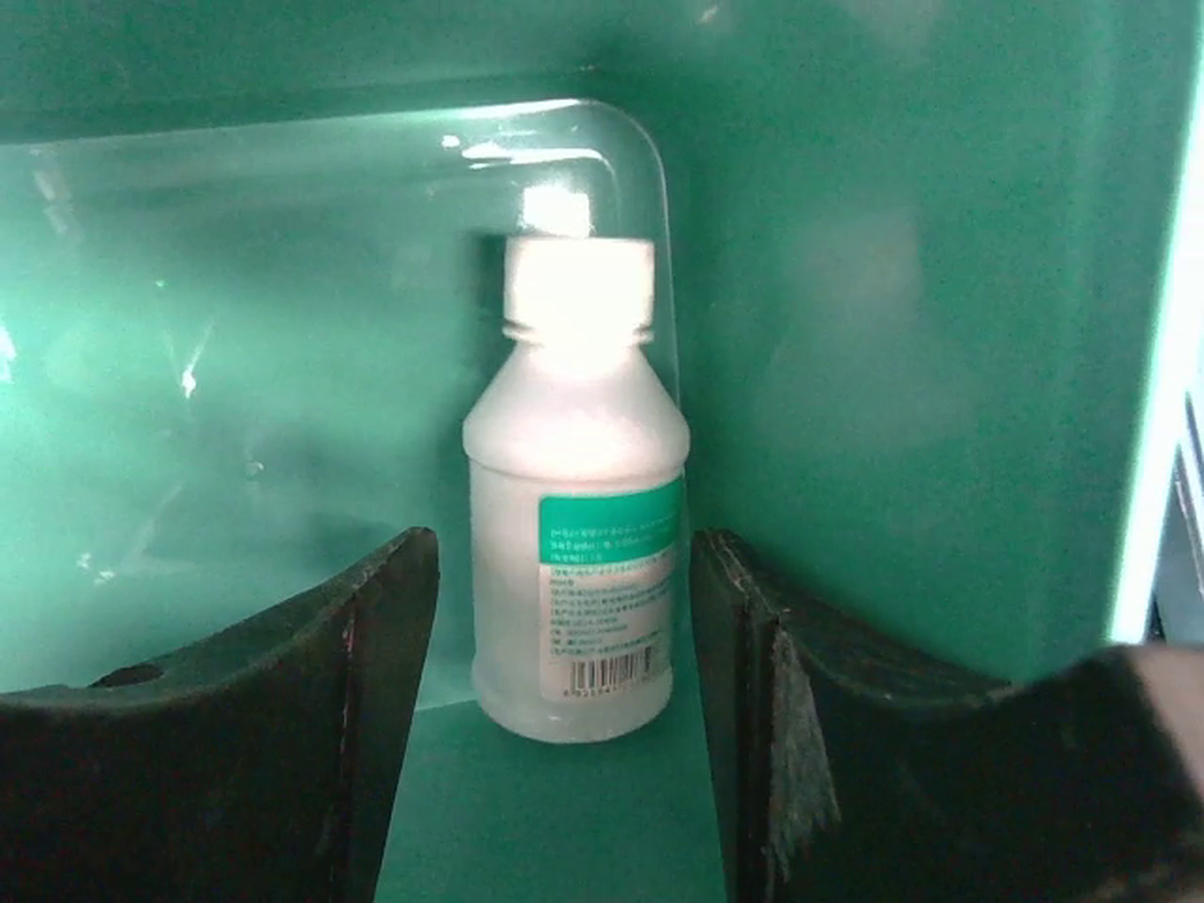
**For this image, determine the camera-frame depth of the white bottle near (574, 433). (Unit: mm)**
129mm

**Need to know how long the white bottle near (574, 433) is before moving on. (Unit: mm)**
95mm

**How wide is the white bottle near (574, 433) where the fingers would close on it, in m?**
0.040m

